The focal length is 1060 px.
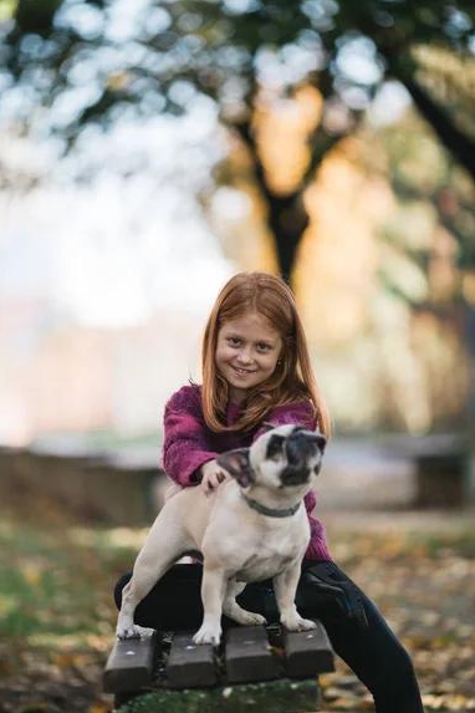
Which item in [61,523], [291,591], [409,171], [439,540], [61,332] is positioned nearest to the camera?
[291,591]

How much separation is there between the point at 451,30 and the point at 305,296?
14067 millimetres

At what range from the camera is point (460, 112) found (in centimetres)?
1203

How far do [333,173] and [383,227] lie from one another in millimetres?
1604

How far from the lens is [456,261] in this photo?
67.1 ft

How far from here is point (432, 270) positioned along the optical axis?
20.7m

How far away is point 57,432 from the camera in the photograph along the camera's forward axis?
2724 cm

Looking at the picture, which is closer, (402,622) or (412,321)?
(402,622)

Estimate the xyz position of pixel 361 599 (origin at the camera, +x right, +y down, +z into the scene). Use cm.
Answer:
(36, 71, 310)

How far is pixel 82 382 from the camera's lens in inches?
1086

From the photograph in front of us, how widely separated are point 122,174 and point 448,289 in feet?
28.8

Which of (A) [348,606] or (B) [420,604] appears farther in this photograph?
(B) [420,604]

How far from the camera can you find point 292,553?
274 cm

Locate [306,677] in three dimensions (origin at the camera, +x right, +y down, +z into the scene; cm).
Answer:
(17, 79, 261)

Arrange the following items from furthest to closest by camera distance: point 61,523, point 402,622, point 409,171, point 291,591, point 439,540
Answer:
1. point 409,171
2. point 61,523
3. point 439,540
4. point 402,622
5. point 291,591

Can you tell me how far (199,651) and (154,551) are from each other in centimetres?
33

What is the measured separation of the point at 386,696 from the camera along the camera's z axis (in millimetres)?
3165

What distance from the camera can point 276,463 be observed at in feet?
8.50

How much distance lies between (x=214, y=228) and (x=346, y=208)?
260cm

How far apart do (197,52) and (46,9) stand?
4.89 meters

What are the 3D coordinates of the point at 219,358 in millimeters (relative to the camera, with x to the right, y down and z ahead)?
(-55, 8, 3189)

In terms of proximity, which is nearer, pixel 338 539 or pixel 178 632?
pixel 178 632

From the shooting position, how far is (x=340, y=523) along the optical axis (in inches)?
408
